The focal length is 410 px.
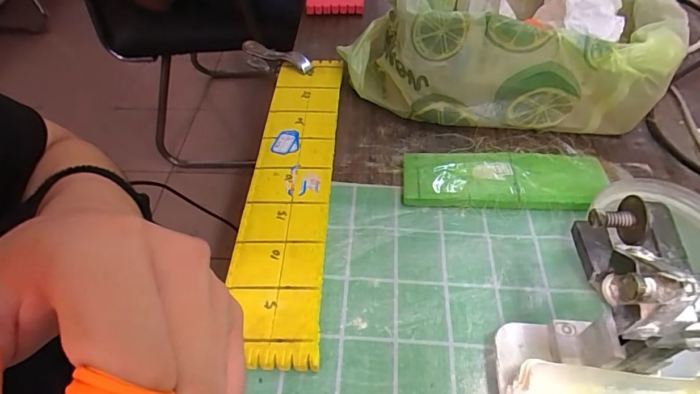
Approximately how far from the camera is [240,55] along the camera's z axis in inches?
61.66

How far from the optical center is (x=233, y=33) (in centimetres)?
95.8

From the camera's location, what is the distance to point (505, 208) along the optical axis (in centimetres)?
35.9

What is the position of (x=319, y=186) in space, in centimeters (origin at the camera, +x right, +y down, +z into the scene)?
(-2.7, -0.9, 36.6)

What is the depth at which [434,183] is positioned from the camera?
36.4 centimetres

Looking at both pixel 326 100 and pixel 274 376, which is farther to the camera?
pixel 326 100

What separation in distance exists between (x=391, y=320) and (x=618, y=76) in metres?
0.281

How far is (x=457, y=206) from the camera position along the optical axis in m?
0.359

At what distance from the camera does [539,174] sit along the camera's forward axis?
36.9cm

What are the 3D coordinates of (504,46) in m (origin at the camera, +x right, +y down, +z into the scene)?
(0.137, -0.134, 0.363)

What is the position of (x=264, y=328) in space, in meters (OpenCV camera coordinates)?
(-0.060, 0.092, 0.286)

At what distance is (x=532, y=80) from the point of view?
0.382 metres

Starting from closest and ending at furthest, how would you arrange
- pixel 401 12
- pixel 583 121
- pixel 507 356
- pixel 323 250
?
pixel 507 356 → pixel 323 250 → pixel 401 12 → pixel 583 121

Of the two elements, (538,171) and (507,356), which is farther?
(538,171)

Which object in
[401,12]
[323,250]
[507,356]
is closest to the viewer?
[507,356]

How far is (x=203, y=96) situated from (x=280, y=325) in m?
1.474

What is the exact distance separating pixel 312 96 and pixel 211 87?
4.129 ft

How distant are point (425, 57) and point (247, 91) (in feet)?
4.290

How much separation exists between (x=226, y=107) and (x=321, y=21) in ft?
3.461

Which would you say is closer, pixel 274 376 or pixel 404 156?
pixel 274 376

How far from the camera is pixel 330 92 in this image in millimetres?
448

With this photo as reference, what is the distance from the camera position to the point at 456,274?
323 mm

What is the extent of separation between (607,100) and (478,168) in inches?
5.16
